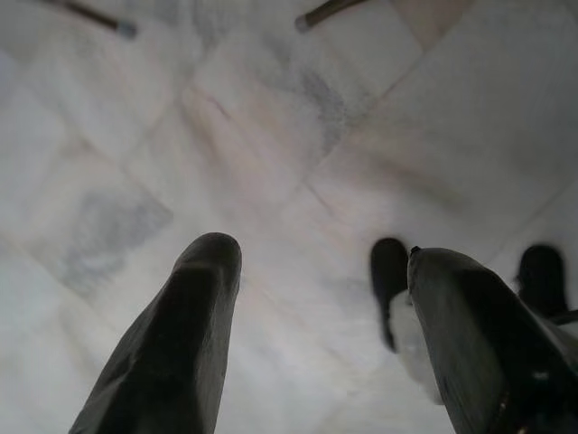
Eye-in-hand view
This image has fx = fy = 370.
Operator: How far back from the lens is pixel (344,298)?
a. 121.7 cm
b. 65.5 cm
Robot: b. 65.5 cm
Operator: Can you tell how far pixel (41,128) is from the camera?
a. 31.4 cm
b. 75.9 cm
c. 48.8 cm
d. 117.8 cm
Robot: b. 75.9 cm
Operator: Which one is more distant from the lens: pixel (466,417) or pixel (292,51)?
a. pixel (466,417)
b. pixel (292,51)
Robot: b. pixel (292,51)
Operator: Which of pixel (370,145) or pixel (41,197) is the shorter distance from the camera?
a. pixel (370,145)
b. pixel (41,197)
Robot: a. pixel (370,145)
